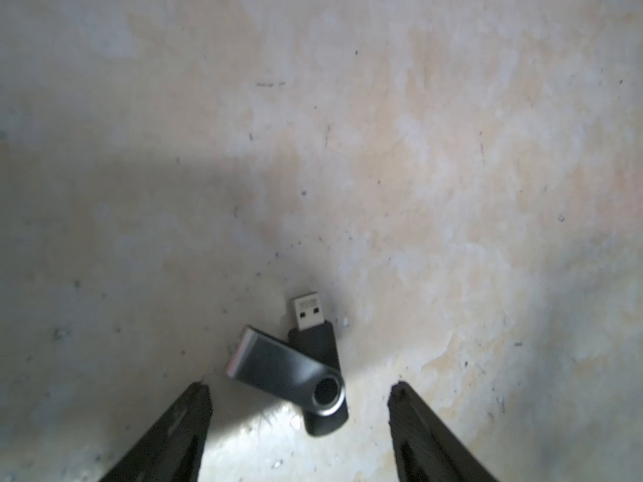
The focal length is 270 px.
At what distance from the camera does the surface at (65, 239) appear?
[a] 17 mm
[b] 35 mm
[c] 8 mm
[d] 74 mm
[d] 74 mm

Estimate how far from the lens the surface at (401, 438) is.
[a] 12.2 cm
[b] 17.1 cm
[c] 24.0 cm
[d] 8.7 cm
[d] 8.7 cm

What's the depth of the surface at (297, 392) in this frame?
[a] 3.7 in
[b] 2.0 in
[a] 3.7 in

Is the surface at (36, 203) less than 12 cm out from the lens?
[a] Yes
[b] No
[a] Yes

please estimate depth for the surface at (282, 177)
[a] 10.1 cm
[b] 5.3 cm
[a] 10.1 cm

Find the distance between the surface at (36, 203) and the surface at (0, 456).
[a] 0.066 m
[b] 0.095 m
[a] 0.066 m

